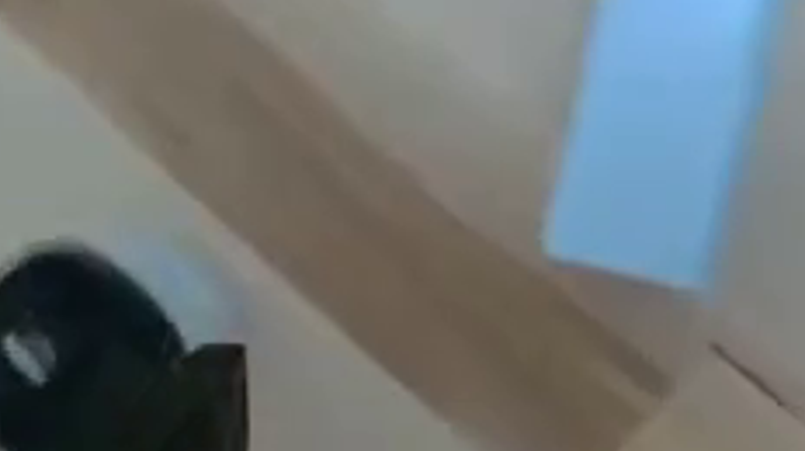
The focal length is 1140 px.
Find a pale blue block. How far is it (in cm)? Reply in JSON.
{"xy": [671, 95], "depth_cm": 14.7}
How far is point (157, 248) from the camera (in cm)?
19.5
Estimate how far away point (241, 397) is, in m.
0.103
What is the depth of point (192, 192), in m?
0.194
